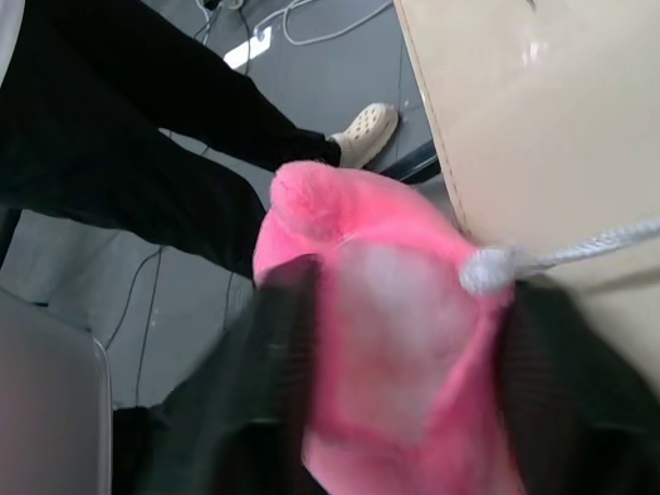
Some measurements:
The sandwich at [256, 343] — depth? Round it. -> Not in view.
Please estimate how far the fluffy pink plush toy at [385, 393] lies from point [470, 307]. A rough figure will do. -> 21 millimetres.
Taking depth into account, what's the distance between point [346, 442] and point [469, 249]? A rough figure will do. -> 42 millimetres.
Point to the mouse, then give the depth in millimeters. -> Not found.
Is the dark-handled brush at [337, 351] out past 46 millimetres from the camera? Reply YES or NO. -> No dark-handled brush in view.
what depth is point [304, 212] at
A rough figure will do. -> 104 millimetres.
